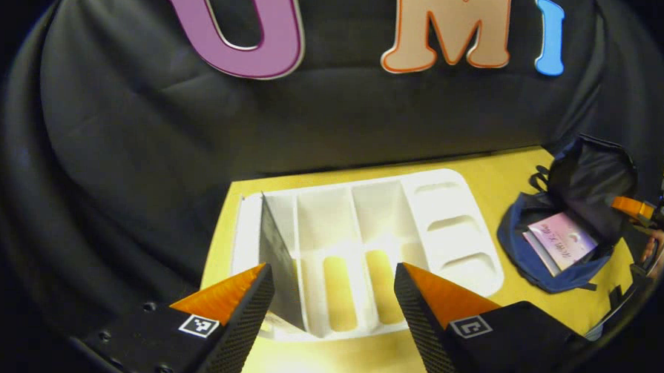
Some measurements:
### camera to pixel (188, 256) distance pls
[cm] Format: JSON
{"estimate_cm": 65.2}

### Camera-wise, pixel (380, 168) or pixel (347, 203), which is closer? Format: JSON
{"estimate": "pixel (347, 203)"}

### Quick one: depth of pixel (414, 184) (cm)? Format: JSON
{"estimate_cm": 36.1}

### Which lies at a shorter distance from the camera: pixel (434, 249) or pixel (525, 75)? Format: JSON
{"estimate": "pixel (434, 249)"}

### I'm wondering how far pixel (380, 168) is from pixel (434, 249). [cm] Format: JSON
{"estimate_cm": 42.9}

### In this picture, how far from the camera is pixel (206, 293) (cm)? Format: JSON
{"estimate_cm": 9.8}

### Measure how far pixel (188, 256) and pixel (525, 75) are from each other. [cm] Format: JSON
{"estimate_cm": 119.0}

